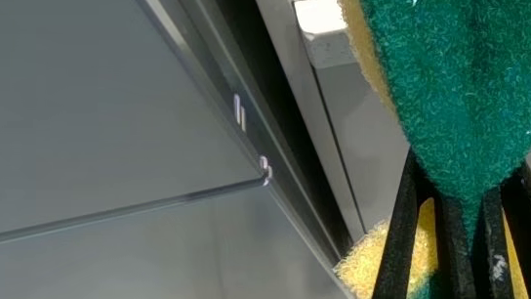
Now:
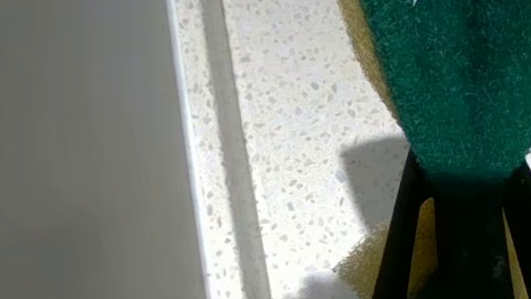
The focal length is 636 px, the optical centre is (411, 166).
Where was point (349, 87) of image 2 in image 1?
out of view
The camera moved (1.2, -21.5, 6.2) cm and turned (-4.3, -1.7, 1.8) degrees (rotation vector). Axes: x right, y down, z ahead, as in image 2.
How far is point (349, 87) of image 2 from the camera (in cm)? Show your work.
In image 1: out of view, so can't triangulate
Estimated depth ≈ 32.5 cm
